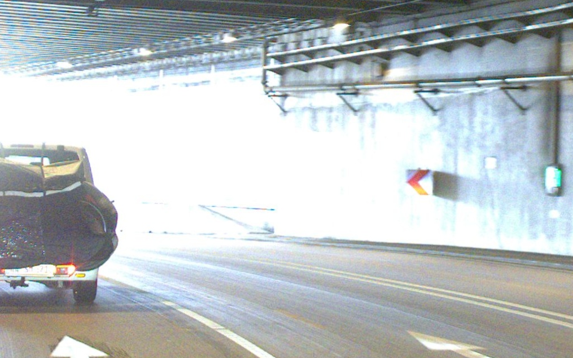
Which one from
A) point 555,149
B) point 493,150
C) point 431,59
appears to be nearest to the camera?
point 555,149

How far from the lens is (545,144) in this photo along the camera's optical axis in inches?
1366

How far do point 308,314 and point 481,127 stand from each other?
17416mm

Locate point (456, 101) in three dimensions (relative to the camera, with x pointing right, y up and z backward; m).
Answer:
(3.39, 1.53, -38.55)

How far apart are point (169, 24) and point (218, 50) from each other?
8.74 metres

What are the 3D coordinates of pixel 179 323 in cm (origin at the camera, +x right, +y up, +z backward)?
(-107, -143, -1930)

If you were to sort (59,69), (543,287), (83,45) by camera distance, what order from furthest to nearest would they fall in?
(59,69) → (83,45) → (543,287)

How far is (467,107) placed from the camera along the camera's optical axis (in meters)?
38.0

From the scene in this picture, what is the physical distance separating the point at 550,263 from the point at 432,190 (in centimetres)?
819

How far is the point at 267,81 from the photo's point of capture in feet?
171

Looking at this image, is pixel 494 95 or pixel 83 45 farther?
pixel 83 45

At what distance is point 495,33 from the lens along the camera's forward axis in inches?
1452

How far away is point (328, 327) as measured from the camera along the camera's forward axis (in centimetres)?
1898

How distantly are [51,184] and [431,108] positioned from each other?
66.6ft

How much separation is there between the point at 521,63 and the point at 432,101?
4174 millimetres

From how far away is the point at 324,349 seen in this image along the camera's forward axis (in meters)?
16.6

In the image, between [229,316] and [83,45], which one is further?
[83,45]

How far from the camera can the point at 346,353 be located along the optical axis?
16.3 m

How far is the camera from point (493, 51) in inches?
1455

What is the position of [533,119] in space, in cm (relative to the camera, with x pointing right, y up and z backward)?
(449, 107, -3525)

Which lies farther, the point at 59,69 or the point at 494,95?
the point at 59,69

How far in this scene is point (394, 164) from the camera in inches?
1630

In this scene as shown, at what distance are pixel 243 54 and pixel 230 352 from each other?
3810cm
